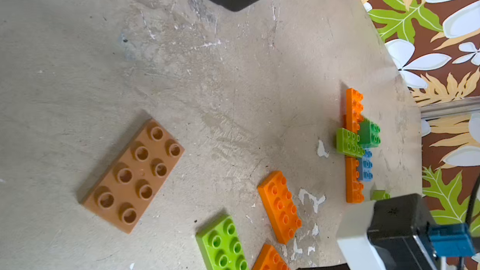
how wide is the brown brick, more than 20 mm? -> yes
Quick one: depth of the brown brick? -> 163 mm
